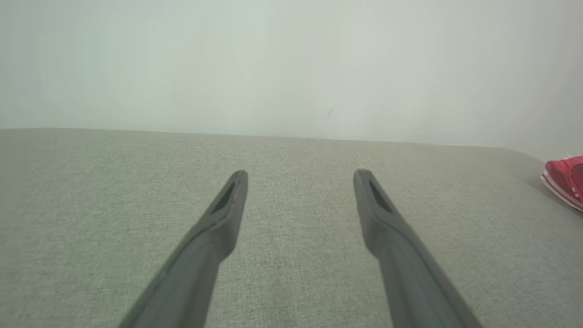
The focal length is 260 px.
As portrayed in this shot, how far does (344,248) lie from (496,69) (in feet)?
2.299

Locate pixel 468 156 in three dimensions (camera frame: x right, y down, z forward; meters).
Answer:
(0.327, -0.014, 0.464)

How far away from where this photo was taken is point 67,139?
328 mm

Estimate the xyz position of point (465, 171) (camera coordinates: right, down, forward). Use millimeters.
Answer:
(273, 11, 396)

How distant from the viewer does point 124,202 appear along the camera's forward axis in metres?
0.232

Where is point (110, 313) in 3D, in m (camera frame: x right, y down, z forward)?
(-0.111, 0.092, 0.153)

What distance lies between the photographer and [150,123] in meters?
0.526

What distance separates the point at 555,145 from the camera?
0.823 m

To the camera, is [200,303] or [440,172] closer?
[200,303]

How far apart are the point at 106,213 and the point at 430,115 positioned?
70.1 centimetres

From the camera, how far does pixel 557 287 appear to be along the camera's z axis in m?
0.218

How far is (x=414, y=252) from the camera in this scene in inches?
2.65

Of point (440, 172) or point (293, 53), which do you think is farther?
point (293, 53)

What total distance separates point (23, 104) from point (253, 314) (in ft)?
1.924

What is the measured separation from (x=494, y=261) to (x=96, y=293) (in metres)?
0.327

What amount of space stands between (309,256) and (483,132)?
76.4 cm

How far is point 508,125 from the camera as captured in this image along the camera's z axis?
730 mm

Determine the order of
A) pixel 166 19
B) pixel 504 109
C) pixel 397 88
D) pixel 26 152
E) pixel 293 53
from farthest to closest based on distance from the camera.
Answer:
pixel 504 109 > pixel 397 88 > pixel 293 53 > pixel 166 19 > pixel 26 152

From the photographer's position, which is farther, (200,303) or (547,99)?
(547,99)

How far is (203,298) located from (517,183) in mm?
498

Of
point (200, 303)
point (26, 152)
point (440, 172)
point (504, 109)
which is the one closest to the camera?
point (200, 303)

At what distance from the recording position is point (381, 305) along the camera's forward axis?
182 millimetres

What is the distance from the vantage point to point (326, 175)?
32.1cm
